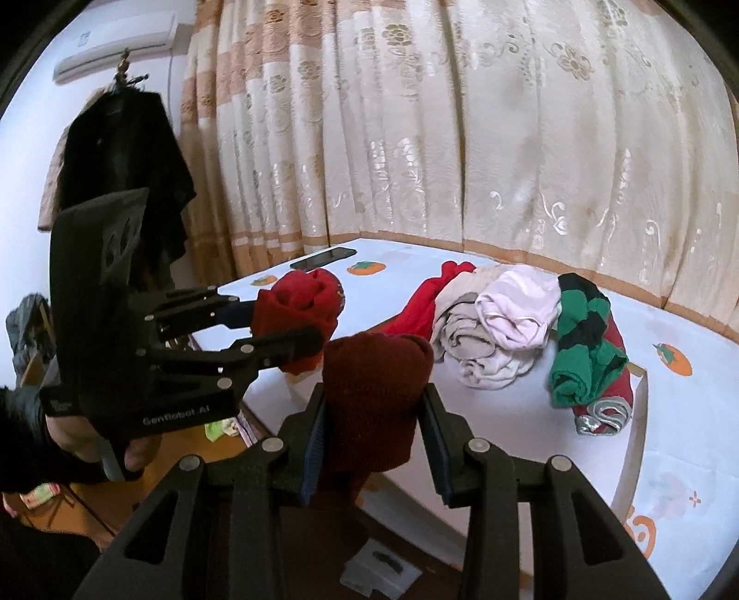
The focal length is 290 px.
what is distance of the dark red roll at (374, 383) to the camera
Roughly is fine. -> 10cm from the camera.
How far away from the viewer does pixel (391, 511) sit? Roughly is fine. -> It's roughly 16cm from the lens.
